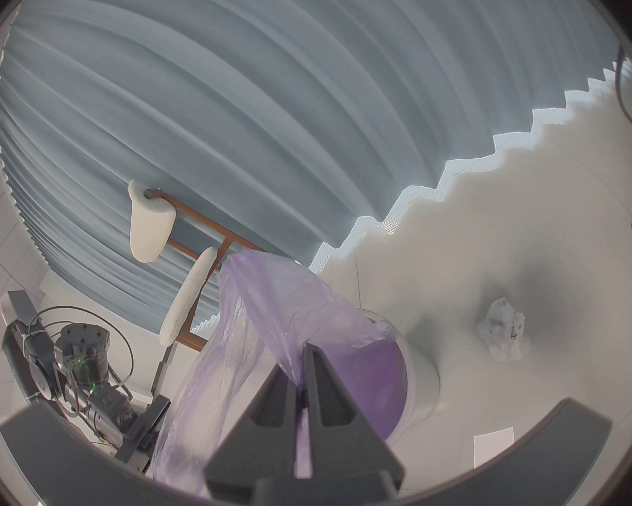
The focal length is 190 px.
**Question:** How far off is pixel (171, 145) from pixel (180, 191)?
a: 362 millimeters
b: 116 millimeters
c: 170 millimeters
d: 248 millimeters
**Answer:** c

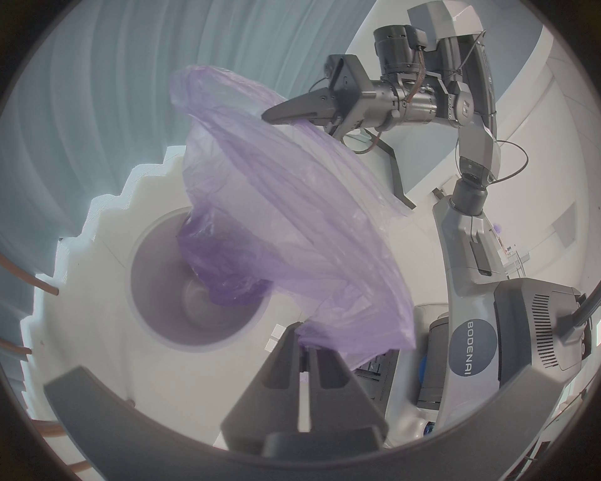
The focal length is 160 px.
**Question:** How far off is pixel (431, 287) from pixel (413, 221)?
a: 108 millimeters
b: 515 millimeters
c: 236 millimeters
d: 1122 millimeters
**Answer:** b

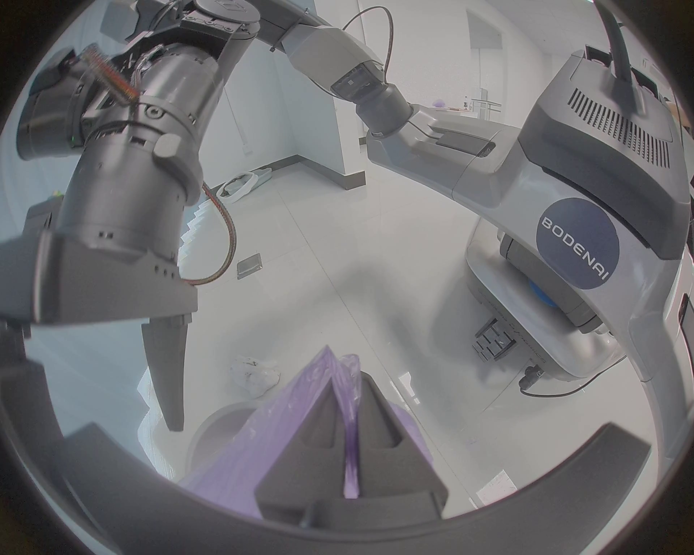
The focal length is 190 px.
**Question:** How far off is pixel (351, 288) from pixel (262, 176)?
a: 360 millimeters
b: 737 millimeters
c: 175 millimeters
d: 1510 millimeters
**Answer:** d

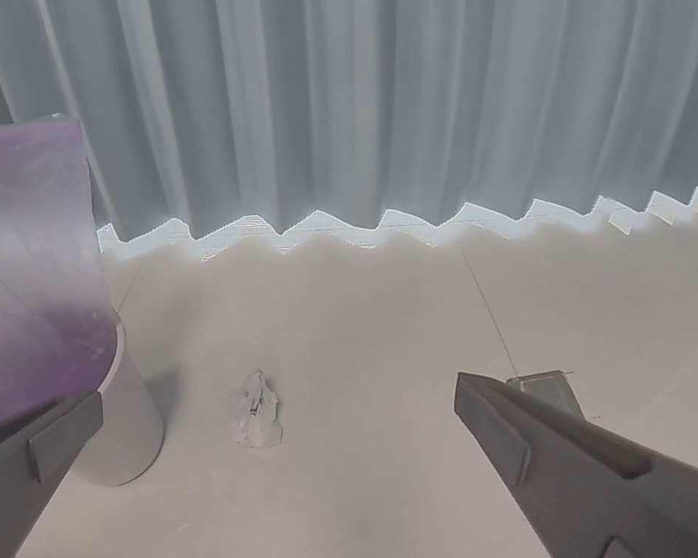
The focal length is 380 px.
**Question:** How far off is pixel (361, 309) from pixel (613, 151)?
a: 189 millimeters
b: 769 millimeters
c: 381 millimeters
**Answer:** b

